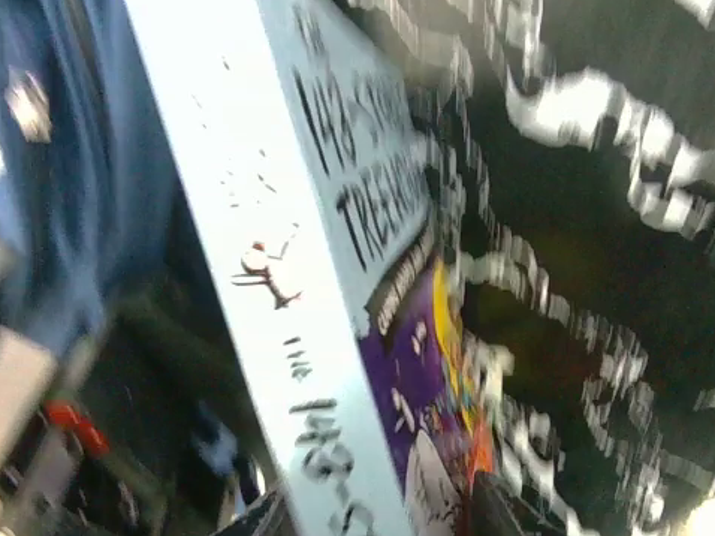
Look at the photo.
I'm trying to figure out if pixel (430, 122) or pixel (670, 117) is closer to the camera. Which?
pixel (670, 117)
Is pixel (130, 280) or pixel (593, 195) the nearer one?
pixel (593, 195)
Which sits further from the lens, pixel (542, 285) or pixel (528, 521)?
pixel (542, 285)
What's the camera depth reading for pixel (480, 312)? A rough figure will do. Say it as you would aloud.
twenty-one centimetres
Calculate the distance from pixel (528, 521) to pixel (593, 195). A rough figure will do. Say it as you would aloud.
eleven centimetres
